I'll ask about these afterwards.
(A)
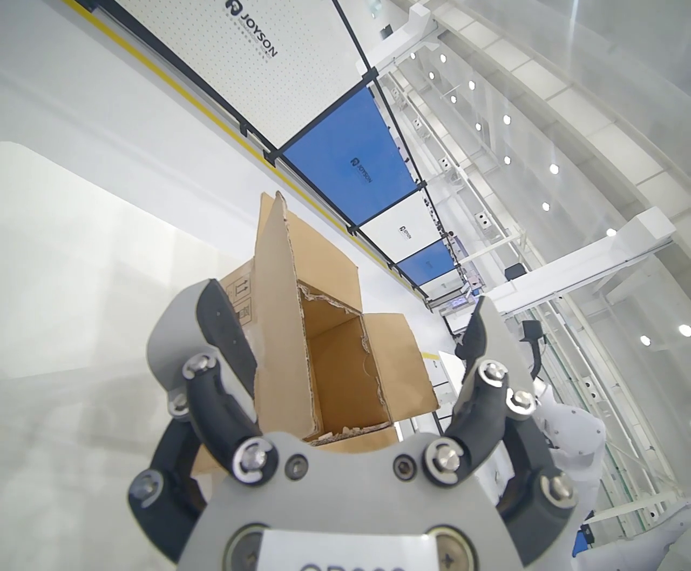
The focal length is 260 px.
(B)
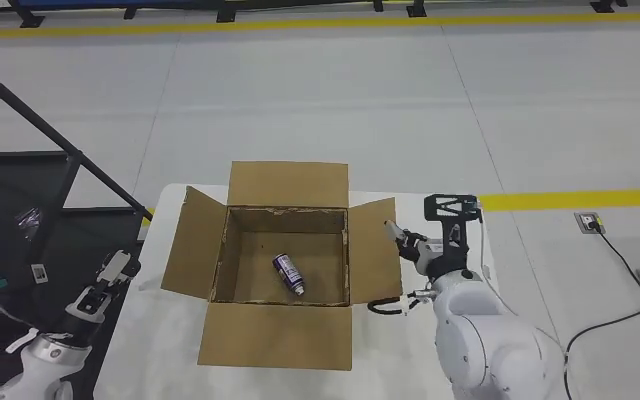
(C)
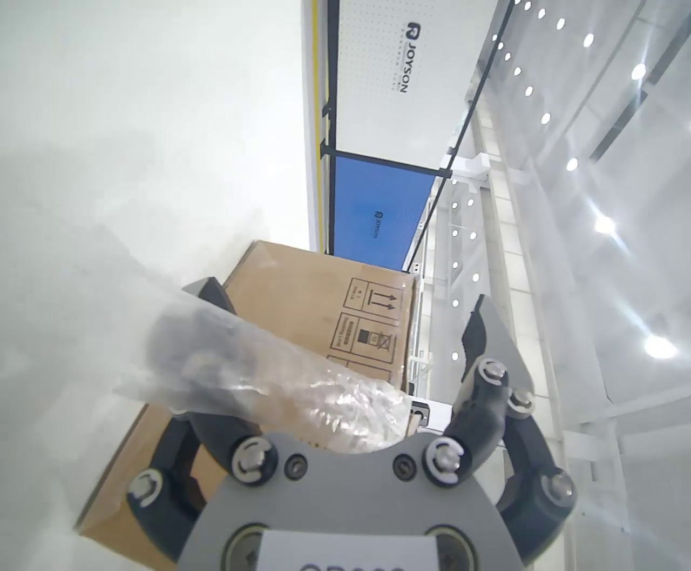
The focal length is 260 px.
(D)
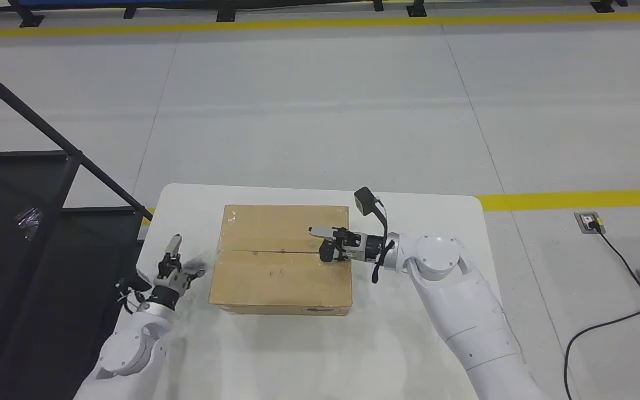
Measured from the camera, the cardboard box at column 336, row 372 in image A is 2 feet away.
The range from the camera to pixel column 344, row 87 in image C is 6 feet.
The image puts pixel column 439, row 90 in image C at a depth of 6 feet.
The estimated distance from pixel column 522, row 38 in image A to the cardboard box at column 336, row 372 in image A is 23 feet.
